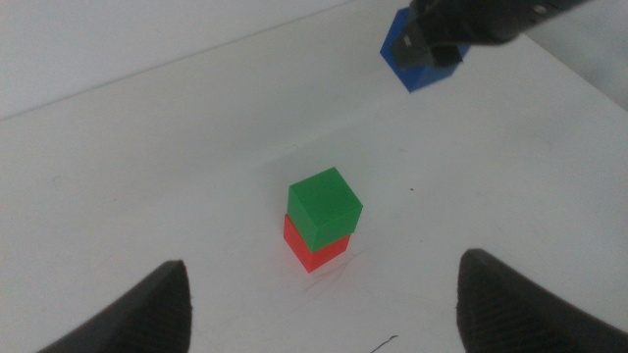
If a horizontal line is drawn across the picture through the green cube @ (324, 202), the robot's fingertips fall below it.
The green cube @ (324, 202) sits 27 cm from the gripper's fingertips.
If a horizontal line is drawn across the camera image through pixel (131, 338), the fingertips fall above it.
